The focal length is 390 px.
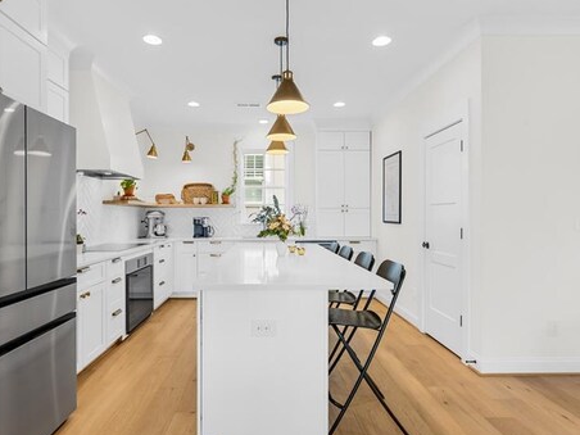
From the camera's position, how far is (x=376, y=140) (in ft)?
18.7

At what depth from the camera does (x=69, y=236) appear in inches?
85.8

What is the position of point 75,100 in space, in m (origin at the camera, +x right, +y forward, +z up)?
(-2.04, 3.55, 1.10)

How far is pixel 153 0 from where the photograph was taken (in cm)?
251

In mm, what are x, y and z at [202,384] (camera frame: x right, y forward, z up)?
(-434, 1883, -816)

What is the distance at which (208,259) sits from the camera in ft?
18.5

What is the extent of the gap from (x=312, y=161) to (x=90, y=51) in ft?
12.3

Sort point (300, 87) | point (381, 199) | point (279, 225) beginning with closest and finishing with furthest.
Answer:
1. point (279, 225)
2. point (300, 87)
3. point (381, 199)

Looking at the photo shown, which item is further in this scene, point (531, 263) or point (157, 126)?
point (157, 126)

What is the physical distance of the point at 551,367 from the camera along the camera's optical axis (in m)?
3.05

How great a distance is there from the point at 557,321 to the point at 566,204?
902 millimetres

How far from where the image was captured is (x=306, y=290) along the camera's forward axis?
1.91 metres

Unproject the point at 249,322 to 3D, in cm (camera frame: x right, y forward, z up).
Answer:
(-20, 189, -52)

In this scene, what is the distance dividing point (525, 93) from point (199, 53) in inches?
106

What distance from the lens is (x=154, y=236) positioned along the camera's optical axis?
5871 millimetres

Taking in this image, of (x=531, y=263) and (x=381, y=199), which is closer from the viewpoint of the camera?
(x=531, y=263)

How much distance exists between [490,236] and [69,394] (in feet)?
10.1

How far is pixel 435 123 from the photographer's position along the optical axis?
377cm

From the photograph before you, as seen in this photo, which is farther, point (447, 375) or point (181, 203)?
point (181, 203)

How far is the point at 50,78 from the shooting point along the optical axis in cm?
279

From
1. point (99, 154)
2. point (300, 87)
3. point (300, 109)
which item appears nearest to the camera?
point (300, 109)

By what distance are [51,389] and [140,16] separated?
2.48 m

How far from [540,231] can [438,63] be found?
1756 millimetres
